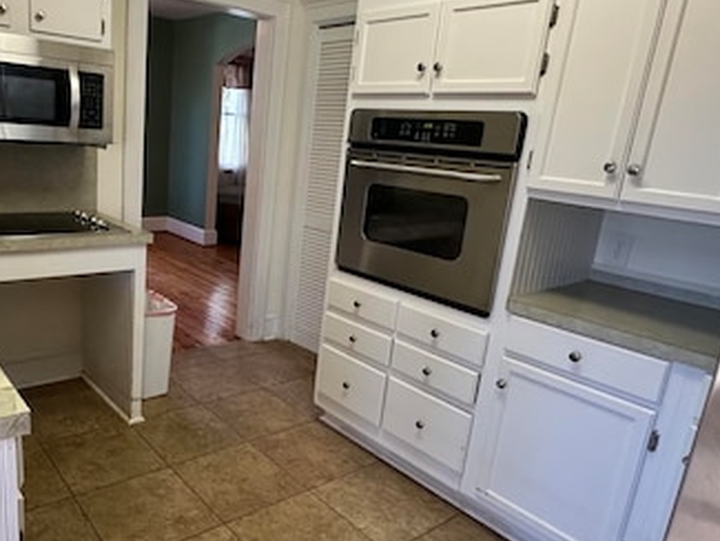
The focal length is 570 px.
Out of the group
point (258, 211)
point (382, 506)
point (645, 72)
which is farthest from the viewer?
point (258, 211)

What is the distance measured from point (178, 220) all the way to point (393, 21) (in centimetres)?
528

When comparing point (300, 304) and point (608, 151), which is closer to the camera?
point (608, 151)

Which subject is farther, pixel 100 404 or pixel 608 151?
pixel 100 404

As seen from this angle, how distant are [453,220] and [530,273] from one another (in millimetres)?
330

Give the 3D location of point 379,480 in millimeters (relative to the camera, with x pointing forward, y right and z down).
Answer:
(2527, 53, 908)

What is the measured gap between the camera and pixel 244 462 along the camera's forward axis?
8.02ft

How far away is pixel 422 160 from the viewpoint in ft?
7.57

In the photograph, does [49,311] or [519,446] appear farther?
[49,311]

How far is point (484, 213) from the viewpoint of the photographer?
217 cm

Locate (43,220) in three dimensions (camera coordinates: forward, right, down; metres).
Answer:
(2.42, -1.50, -0.24)

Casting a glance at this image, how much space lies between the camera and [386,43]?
7.96 ft

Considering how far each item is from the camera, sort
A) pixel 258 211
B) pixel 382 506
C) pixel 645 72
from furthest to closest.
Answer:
pixel 258 211
pixel 382 506
pixel 645 72

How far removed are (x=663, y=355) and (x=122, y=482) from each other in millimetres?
1925

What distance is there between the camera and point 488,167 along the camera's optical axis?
7.07 feet

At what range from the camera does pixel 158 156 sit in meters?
6.92

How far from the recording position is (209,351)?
358cm

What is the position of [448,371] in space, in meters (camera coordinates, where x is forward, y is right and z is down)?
(2.33, 0.31, 0.39)

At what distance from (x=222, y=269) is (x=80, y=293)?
2874mm

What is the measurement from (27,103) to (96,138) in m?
0.31

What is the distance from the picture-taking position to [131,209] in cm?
288

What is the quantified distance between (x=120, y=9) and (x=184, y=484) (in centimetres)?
228

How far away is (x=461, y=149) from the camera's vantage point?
7.26 ft
